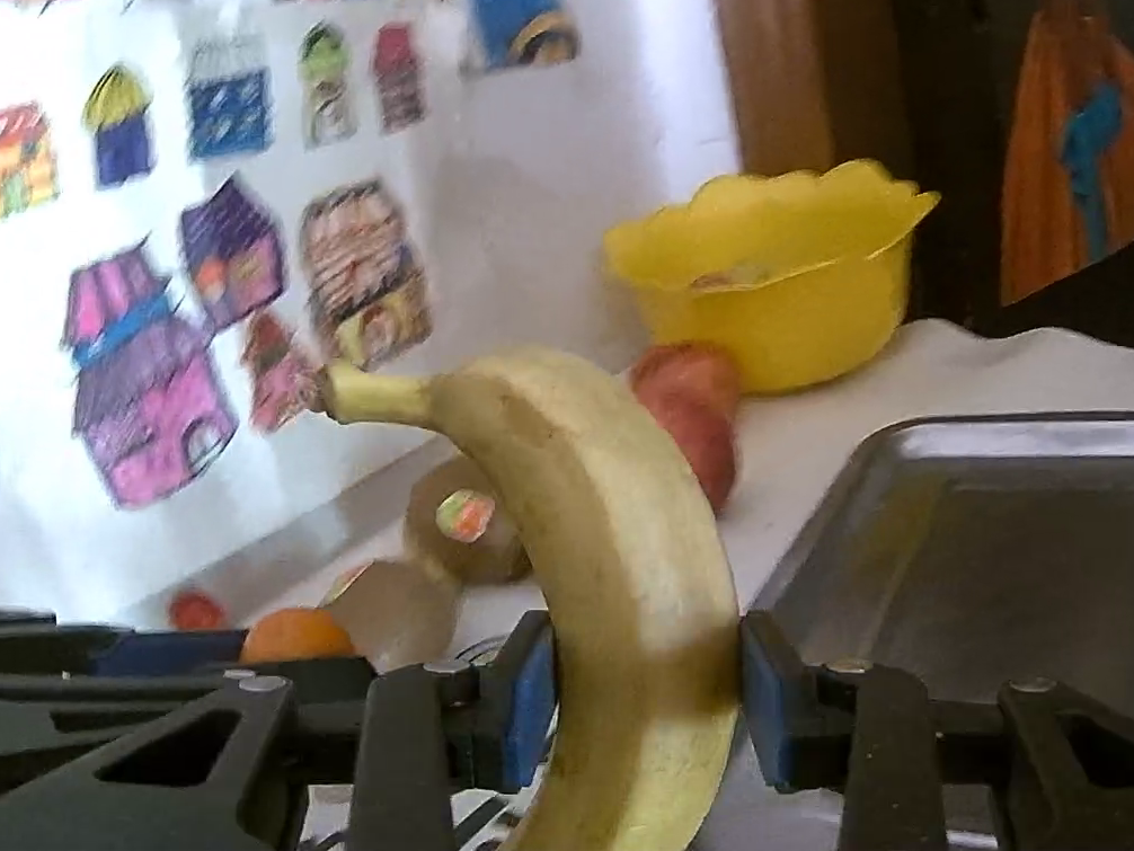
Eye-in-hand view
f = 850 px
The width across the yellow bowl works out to 16.8cm.
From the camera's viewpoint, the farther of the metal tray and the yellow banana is the metal tray.
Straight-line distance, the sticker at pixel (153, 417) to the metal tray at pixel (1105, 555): 41.0cm.
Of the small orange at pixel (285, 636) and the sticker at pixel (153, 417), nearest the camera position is the small orange.
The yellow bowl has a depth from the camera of 45.6cm.
